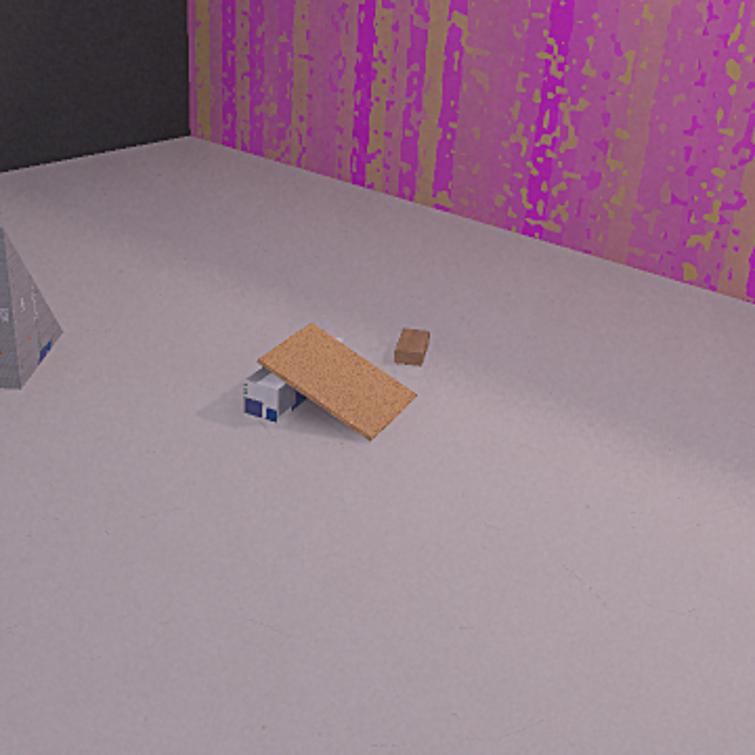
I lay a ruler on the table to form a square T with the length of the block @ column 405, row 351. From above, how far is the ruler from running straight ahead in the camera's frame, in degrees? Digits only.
80
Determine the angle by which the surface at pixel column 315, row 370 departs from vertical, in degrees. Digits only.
69
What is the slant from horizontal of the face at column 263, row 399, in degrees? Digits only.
89
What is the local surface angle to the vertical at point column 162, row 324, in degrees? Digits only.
90
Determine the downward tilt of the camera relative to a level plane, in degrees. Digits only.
27
